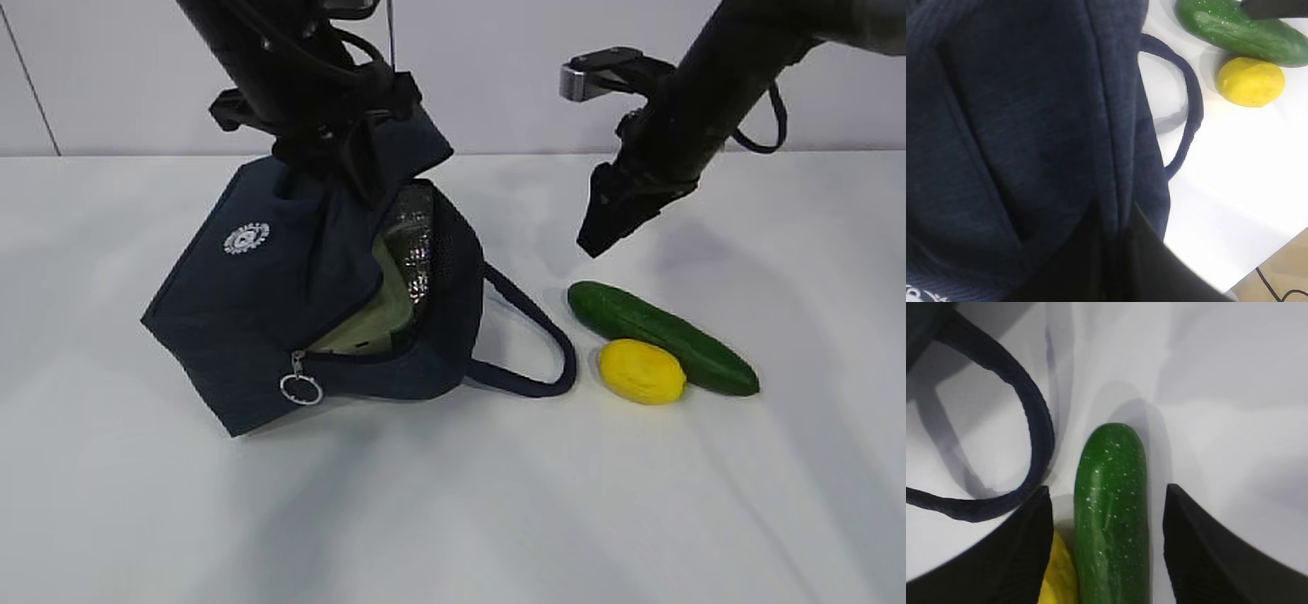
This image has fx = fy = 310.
What's the camera's distance to the point at (1128, 510)?
16.4 centimetres
Depth reading at the point at (1077, 371)?
20.8 centimetres
What is the depth value of the lemon at pixel (1060, 575)?
17.3 centimetres
From the camera, how far is the cucumber at pixel (1112, 515)?
16.1 centimetres
what is distance of the point at (1248, 324) to the camera
18.7 centimetres
How much more distant than the point at (1193, 398) is the point at (981, 523)?
3.4 centimetres
The point at (920, 535) farther than the point at (1049, 527) by?
12.6 centimetres
